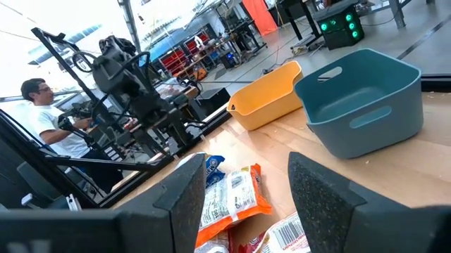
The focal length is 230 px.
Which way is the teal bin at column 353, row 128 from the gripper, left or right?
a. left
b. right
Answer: b
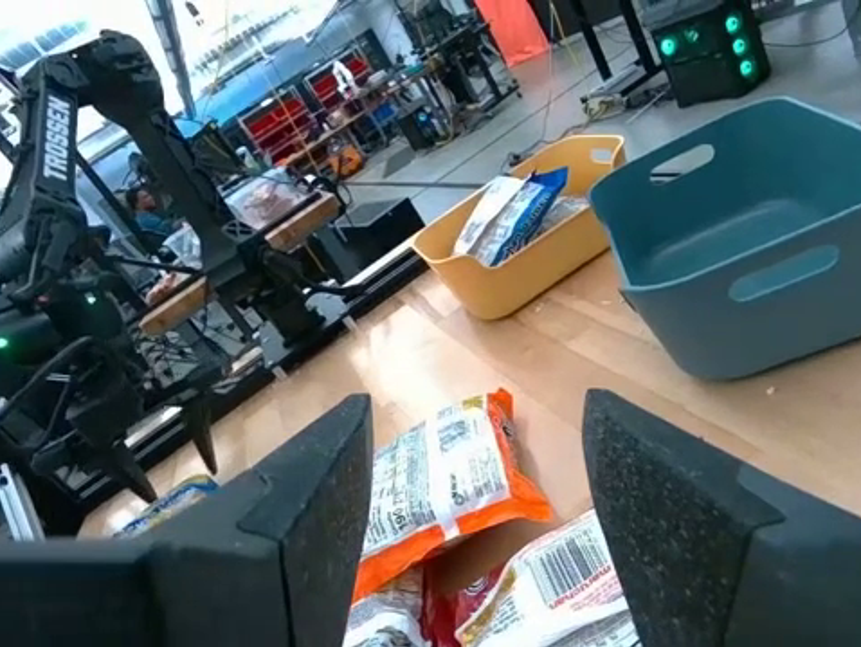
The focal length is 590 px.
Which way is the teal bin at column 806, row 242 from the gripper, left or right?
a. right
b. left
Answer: a
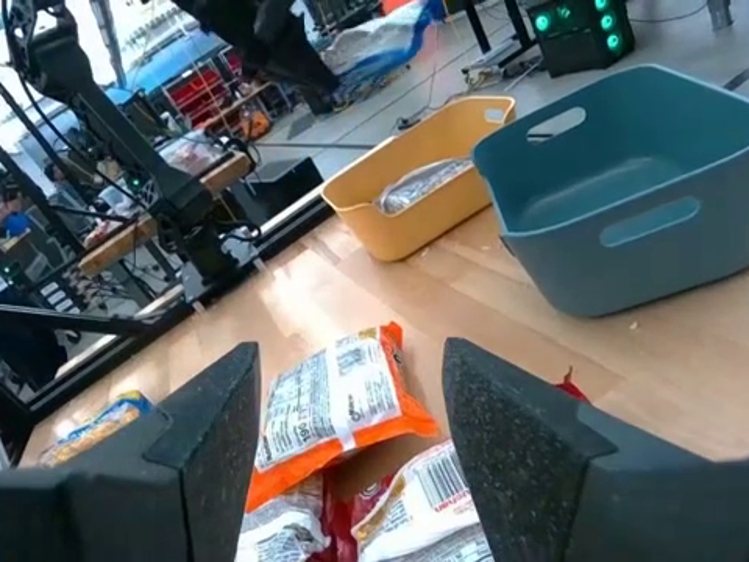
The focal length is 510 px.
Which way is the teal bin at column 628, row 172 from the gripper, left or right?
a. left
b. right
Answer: b
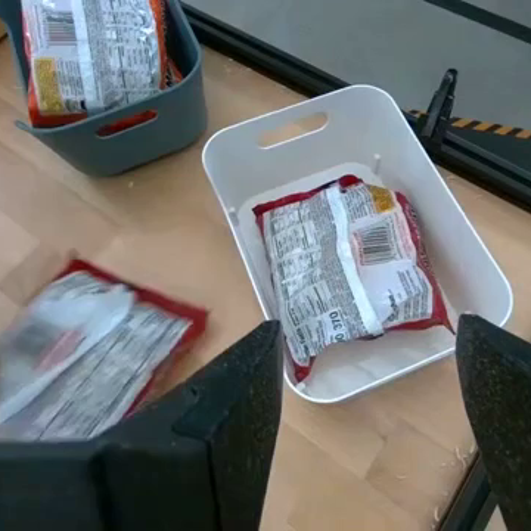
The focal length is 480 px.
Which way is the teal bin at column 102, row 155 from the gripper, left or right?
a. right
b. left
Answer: b
